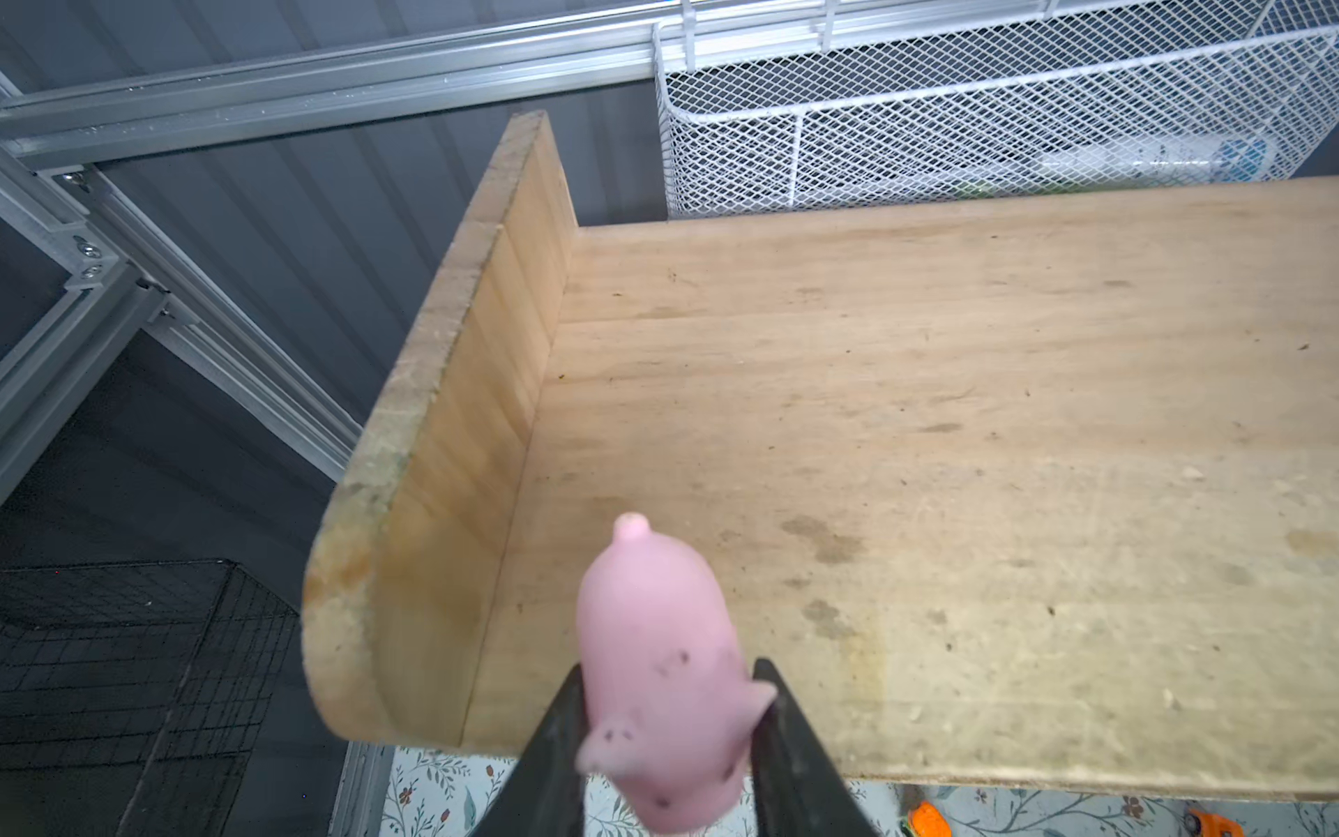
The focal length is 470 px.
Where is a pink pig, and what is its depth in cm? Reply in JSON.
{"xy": [676, 704], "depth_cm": 7.9}
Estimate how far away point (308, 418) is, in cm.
51.8
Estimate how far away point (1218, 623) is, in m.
0.12
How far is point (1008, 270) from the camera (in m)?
0.19
